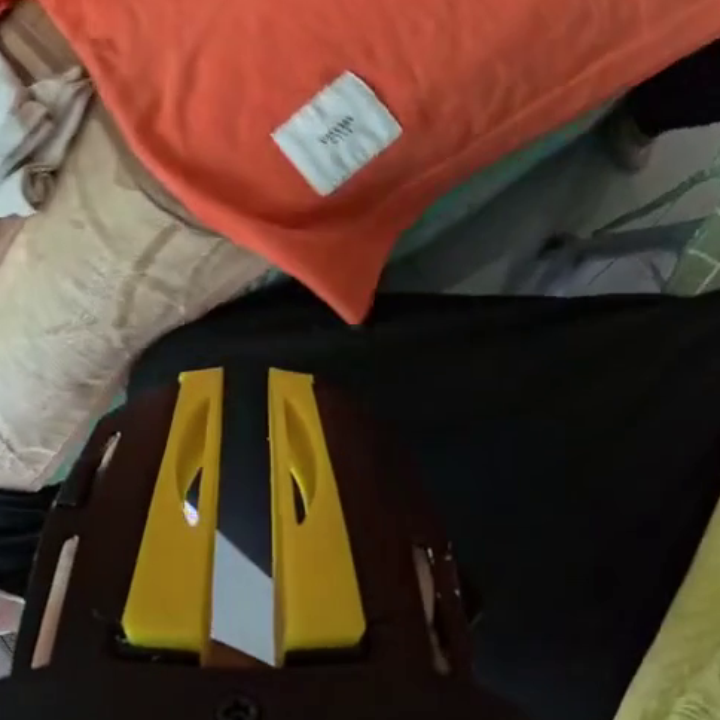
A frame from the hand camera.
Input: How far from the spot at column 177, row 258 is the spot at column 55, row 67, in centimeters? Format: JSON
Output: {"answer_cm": 31.6}
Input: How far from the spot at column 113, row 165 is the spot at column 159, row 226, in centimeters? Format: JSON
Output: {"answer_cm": 7.9}
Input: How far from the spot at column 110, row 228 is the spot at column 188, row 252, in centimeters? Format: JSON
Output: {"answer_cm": 7.1}
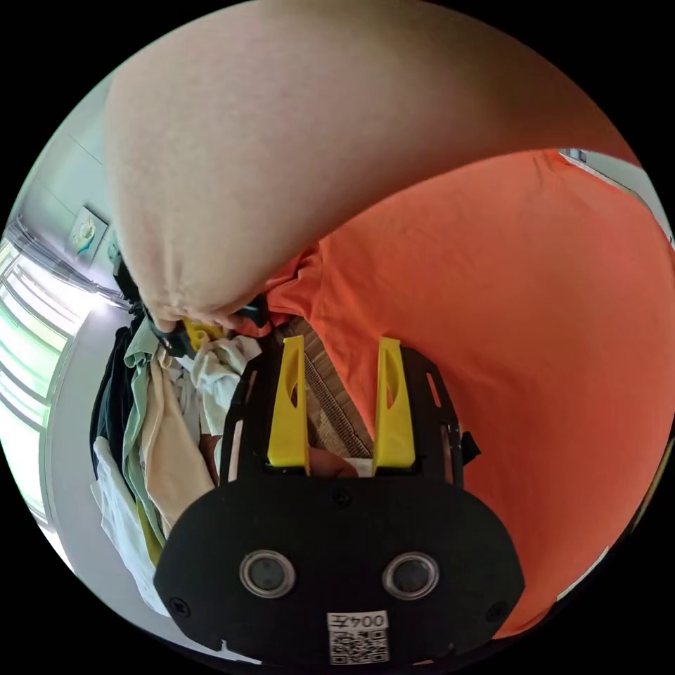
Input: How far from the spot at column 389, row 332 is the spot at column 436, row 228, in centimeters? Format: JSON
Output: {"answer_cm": 19.9}
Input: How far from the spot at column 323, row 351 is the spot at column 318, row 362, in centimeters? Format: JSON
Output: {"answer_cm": 1.6}
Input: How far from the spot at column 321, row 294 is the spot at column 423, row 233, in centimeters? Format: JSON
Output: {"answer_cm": 18.7}
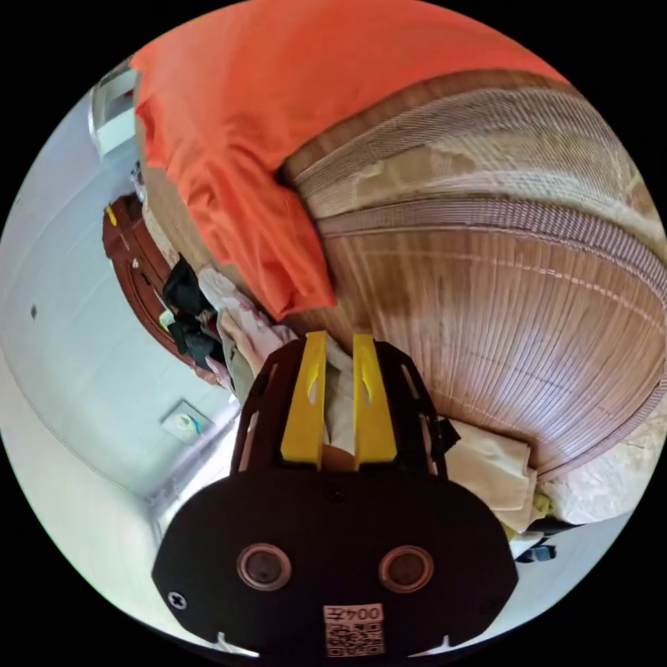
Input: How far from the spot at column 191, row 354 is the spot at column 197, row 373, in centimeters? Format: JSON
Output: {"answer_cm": 95.1}
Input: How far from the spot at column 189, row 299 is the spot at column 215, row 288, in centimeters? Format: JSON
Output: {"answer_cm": 115.9}
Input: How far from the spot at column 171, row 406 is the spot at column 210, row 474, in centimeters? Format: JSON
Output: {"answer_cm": 111.8}
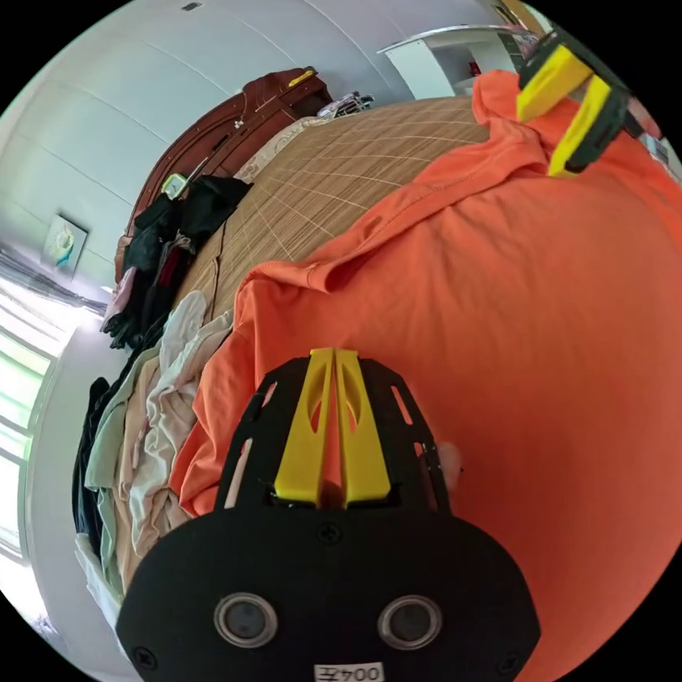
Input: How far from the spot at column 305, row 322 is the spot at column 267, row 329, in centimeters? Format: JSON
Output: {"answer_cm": 4.5}
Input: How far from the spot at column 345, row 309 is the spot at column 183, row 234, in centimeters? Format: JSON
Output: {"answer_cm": 157.3}
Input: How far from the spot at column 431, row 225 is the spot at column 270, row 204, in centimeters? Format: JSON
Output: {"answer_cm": 65.1}
